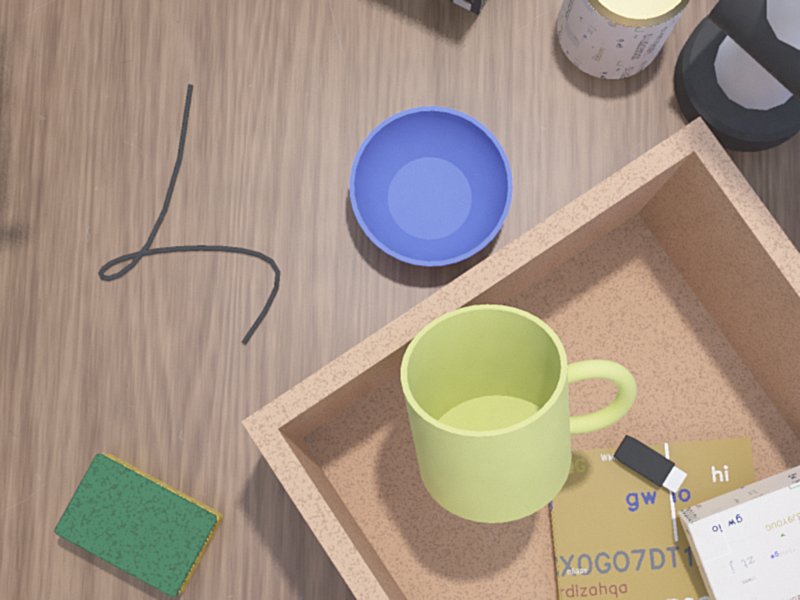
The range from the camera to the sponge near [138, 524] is thirty-two inches.
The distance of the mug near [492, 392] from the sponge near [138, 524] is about ten inches.
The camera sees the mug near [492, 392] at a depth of twenty-nine inches.
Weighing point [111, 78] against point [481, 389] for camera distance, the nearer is point [481, 389].
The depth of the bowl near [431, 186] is thirty-four inches.
